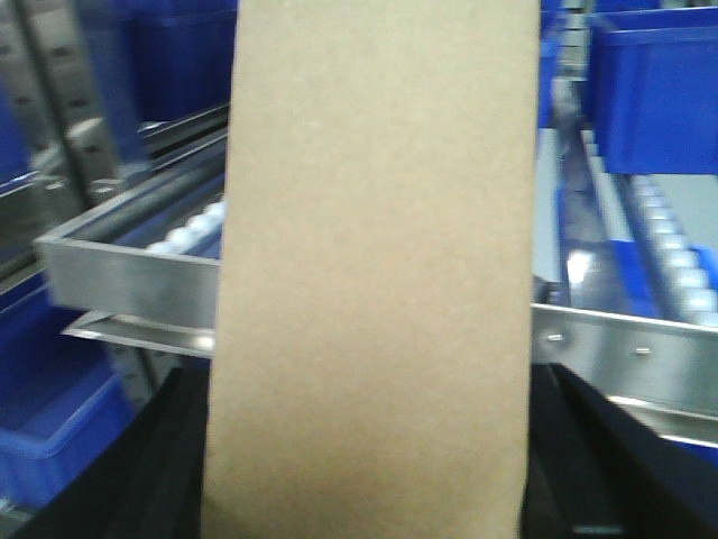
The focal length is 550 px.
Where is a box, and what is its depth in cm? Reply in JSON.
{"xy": [370, 258], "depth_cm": 8.5}
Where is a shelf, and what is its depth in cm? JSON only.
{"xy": [628, 347], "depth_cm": 39.1}
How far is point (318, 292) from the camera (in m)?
0.086
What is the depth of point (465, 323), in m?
0.085
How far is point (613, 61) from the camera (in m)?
0.651
